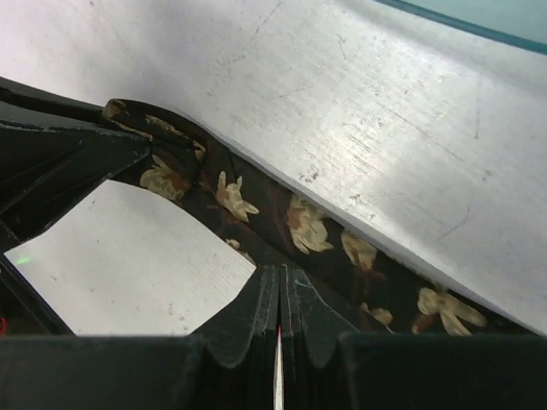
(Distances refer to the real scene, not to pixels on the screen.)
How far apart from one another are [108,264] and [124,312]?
0.040m

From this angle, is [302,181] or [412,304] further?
[302,181]

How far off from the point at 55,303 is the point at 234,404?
1.262 feet

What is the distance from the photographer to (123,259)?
0.305m

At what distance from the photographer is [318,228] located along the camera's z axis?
20.8cm

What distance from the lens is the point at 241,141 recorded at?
0.736ft

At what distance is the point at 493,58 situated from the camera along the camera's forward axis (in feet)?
0.507

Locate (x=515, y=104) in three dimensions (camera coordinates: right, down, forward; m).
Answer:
(0.093, -0.039, 0.155)

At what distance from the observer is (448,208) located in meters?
0.178

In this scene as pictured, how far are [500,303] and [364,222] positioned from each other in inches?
2.70

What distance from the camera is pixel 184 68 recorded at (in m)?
0.231

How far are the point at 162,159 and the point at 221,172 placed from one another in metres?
0.034

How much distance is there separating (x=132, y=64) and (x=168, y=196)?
0.085 m

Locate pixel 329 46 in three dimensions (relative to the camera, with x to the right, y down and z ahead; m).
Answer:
(0.025, -0.072, 0.186)

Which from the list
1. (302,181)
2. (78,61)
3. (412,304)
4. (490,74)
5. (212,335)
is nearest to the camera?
(212,335)

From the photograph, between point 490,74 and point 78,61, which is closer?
point 490,74

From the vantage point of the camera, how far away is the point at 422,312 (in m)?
0.185

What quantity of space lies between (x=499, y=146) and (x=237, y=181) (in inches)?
5.04

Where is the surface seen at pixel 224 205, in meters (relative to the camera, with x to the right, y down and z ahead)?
(-0.027, 0.000, 0.234)

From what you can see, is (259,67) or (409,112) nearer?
(409,112)

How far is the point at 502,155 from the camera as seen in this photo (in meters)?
0.161

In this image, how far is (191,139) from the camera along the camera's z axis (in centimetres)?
23.1

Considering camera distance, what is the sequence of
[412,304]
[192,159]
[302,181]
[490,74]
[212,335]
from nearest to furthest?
[212,335]
[490,74]
[412,304]
[302,181]
[192,159]
